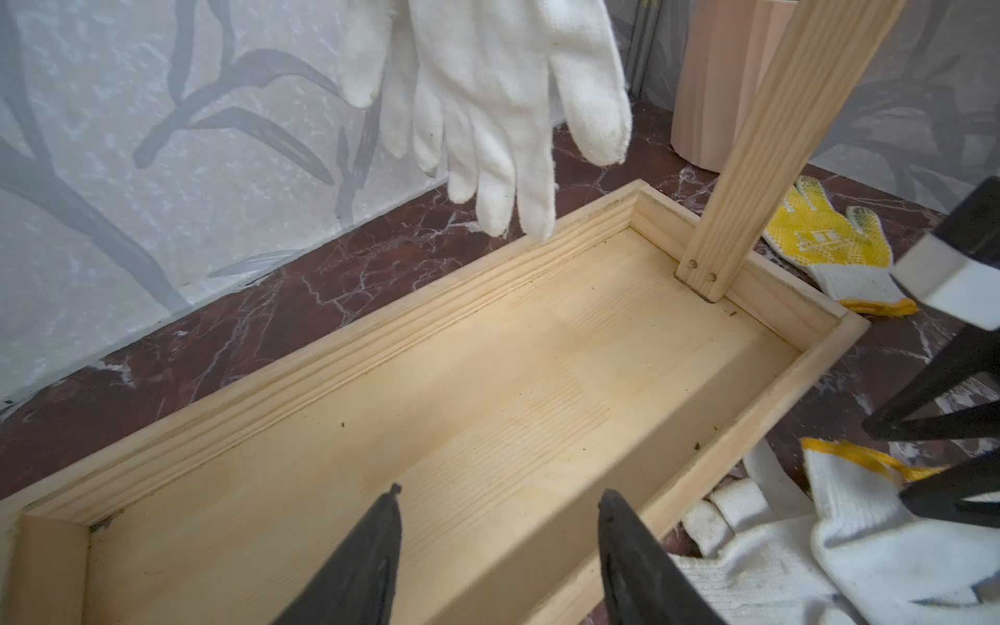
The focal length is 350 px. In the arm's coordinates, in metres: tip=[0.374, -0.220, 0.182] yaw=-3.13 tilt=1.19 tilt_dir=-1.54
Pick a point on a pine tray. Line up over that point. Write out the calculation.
Pine tray: pixel (487, 377)
Spot straight below the gripper: (509, 581)
Error right in the image ≈ -0.016 m
Error up in the image ≈ 0.136 m
Image right, in the arm's axes = (cos(yaw), sin(yaw)) = (cos(-3.13), sin(-3.13)) = (-1.000, -0.012)
Image up, in the arm's axes = (-sin(yaw), cos(yaw)) = (0.012, -1.000)
Move = error right × image right + error up × image up = -0.016 × (-1.000, -0.012) + 0.136 × (0.012, -1.000) = (0.018, -0.136) m
New position = tip + move = (0.374, -0.220) + (0.018, -0.136) = (0.392, -0.356) m
Length of the move = √(0.018² + (-0.136)²) = 0.137 m
Lined up to begin with (within 0.02 m)? 0.137 ≥ 0.02, so no
